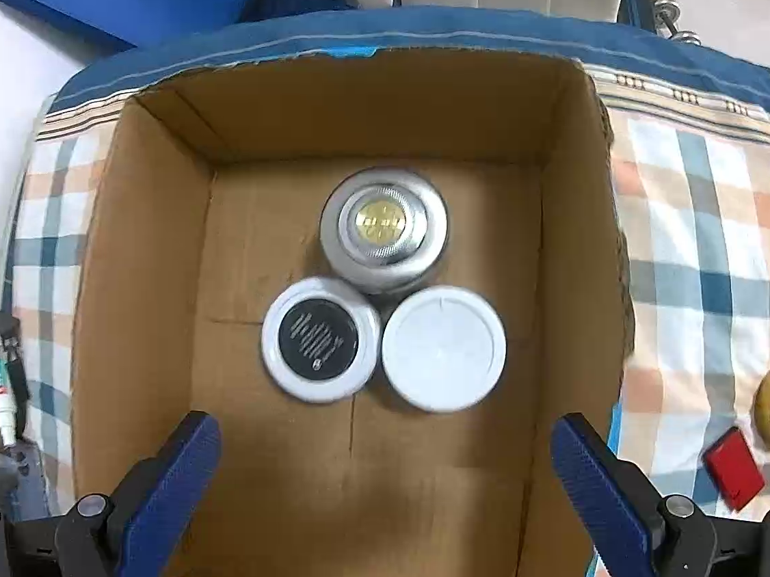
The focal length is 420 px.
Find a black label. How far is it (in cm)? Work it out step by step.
Pixel: (316, 338)
Opposite edges: (289, 310), (346, 368)
Size in the image = √((346 - 289)² + (368 - 310)²) = 81 px
True size ≈ 4.8 cm
Depth = focal length · true size / size in the image = 420 · 4.8 / 81 = 24.9 cm
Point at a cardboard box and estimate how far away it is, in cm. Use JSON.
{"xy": [366, 522], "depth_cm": 24.7}
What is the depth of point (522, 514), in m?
0.233
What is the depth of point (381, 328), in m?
0.240
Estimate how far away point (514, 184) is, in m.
0.260
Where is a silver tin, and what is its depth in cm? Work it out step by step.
Pixel: (385, 220)
Opposite edges: (349, 282), (417, 175)
Size in the image = √((417 - 349)² + (282 - 175)²) = 127 px
True size ≈ 6.7 cm
Depth = focal length · true size / size in the image = 420 · 6.7 / 127 = 22.2 cm
